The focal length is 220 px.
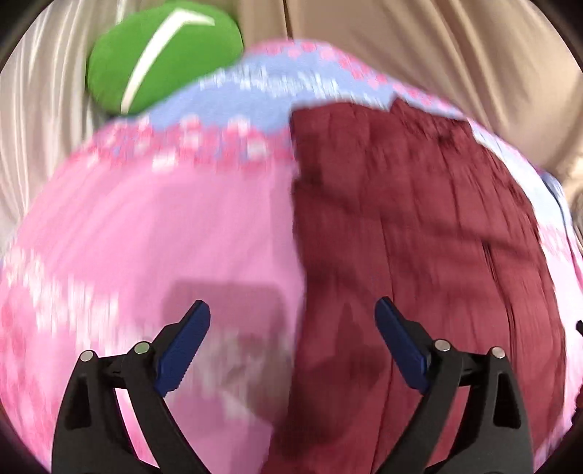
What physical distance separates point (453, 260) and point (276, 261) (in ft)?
0.529

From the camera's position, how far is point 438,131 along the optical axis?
0.295 m

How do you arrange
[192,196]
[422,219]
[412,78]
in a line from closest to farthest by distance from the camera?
1. [422,219]
2. [192,196]
3. [412,78]

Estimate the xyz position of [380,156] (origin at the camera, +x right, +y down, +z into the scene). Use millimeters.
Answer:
(101, -97, 225)

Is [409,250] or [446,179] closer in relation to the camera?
[409,250]

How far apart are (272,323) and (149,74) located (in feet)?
1.661

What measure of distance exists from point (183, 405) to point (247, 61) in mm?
633

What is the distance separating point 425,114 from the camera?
1.006ft

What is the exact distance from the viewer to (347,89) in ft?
1.317

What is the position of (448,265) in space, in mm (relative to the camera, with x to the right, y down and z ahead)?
(136, 19, 157)

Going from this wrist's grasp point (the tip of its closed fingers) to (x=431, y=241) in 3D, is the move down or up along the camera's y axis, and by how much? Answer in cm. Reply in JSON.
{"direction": "up", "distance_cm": 3.6}

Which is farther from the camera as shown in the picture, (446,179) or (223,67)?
(223,67)

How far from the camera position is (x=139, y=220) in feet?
0.580

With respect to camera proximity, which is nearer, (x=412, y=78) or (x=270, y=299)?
(x=270, y=299)

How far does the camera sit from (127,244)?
0.522ft

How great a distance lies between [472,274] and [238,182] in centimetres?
26.9

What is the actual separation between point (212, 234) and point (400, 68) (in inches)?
23.77

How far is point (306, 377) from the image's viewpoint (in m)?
0.119

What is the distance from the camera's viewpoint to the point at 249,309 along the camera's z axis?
16.4 cm

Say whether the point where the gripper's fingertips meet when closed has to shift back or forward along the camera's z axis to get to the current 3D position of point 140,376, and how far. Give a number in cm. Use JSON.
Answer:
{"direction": "back", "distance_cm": 7.8}

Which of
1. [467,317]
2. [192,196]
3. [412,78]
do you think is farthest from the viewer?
[412,78]

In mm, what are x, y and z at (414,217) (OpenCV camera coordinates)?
(112, -23, 181)

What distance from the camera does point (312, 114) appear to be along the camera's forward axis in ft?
0.857

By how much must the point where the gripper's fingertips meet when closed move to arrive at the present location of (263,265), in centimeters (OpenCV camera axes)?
(-2.3, -1.6, 5.9)

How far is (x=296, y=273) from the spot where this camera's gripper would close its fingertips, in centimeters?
5.9

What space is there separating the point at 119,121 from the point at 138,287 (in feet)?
1.348

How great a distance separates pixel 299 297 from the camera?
0.174m
